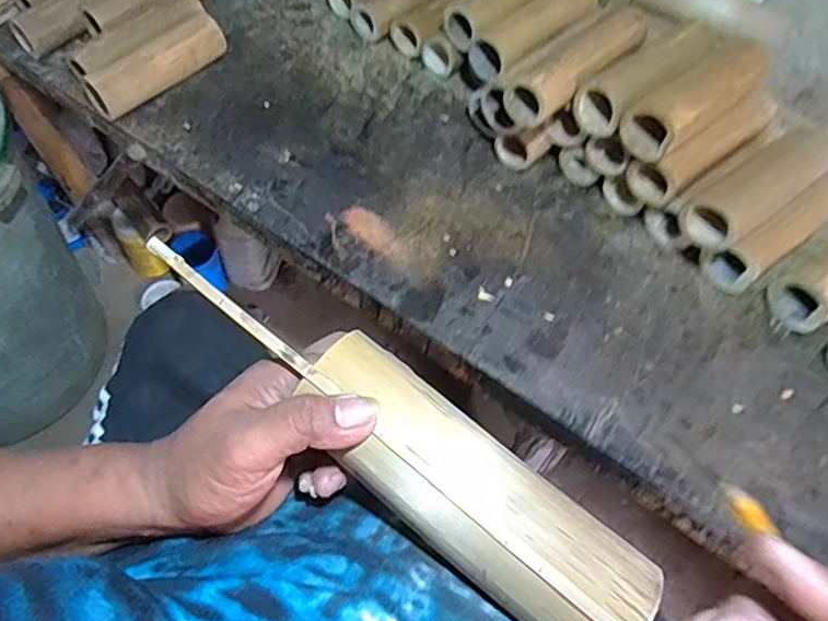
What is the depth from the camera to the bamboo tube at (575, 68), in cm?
64.1
